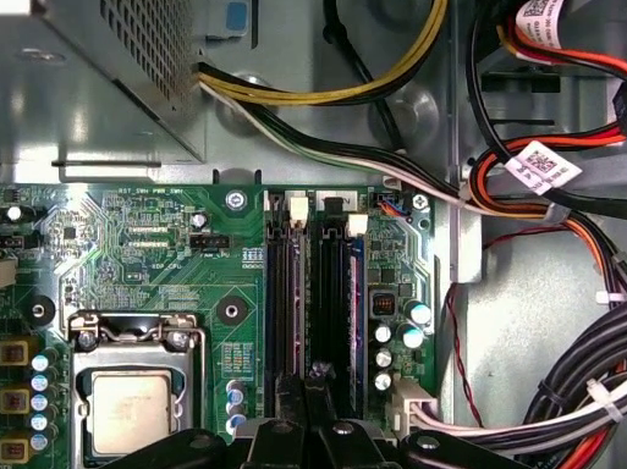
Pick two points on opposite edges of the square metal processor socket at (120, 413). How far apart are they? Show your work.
Physical size ≈ 3.0 cm
Edge pixels: (91, 413), (170, 413)
Apparent size = 170 - 91 = 79 px
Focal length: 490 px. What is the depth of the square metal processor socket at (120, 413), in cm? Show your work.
Depth = focal length · physical size / apparent size = 490 · 3.0 / 79 = 18.6 cm
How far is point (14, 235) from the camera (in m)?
0.182
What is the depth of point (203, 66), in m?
0.180
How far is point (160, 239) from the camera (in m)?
0.191
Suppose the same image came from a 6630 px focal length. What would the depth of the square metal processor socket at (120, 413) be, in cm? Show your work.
Depth = focal length · physical size / apparent size = 6630 · 3.0 / 79 = 251.8 cm
